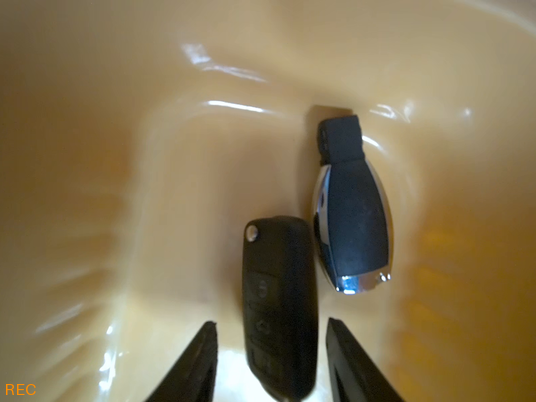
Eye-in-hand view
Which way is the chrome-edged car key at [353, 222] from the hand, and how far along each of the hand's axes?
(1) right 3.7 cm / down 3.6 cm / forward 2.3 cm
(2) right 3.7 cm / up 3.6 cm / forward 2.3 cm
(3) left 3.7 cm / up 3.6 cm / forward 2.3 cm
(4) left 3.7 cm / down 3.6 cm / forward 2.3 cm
2
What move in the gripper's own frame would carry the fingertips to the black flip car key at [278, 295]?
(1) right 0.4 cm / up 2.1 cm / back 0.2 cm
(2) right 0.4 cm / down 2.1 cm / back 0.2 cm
1
